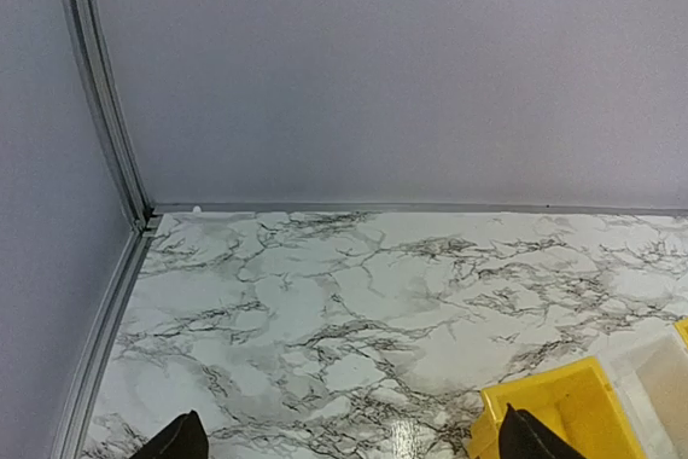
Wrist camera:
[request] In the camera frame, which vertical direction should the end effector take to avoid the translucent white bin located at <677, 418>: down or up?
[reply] Up.
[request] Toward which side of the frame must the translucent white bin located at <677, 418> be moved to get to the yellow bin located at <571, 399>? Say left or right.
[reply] Left.
